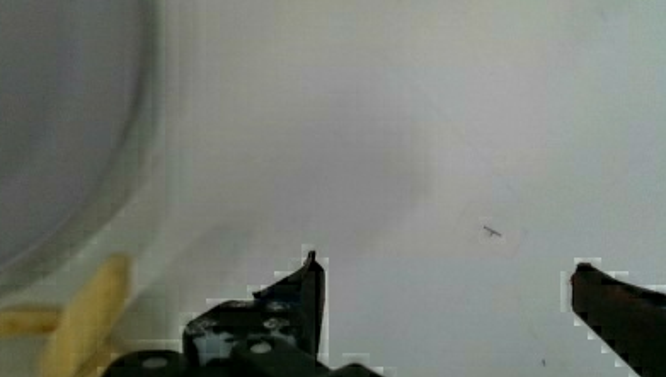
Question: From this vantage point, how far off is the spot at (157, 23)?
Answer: I'd estimate 241 mm.

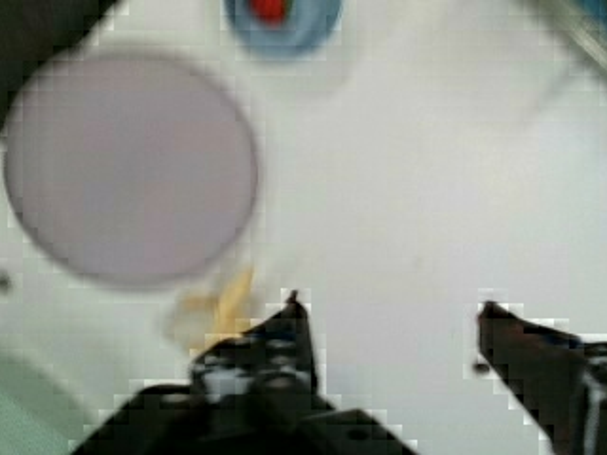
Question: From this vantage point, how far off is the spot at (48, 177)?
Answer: I'd estimate 497 mm.

